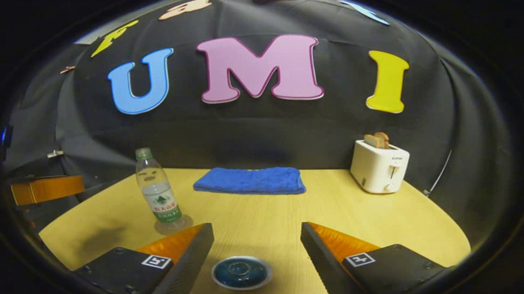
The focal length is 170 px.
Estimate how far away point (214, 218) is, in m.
0.424
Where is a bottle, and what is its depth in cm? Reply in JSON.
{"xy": [150, 177], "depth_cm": 29.5}
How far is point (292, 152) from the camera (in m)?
0.661
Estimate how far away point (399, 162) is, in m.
0.372
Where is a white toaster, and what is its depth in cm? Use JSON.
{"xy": [380, 163], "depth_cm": 41.4}
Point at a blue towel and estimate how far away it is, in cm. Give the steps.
Pixel: (267, 181)
Edges: (197, 181), (301, 181)
Apparent size = 301 - 197 = 104 px
Physical size: about 37.4 cm
Depth = focal length * physical size / apparent size = 170 * 37.4 / 104 = 61.1 cm
